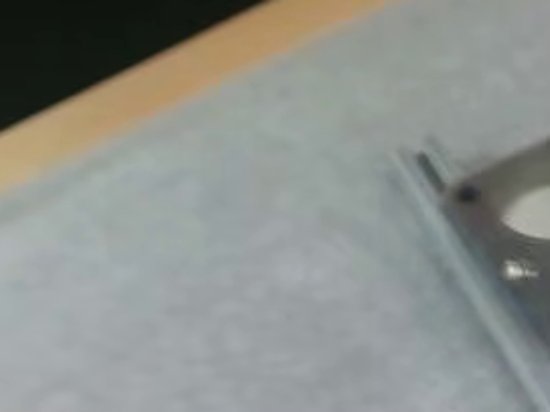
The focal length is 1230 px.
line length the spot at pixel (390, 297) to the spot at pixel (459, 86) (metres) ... 0.134
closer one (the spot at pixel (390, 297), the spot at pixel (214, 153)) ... spot at pixel (390, 297)
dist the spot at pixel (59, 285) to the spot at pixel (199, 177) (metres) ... 0.089
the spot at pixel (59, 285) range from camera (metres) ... 0.622
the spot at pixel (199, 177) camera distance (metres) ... 0.643
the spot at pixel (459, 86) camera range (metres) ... 0.634
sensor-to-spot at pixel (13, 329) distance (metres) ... 0.612
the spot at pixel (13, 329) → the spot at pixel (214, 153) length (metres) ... 0.135
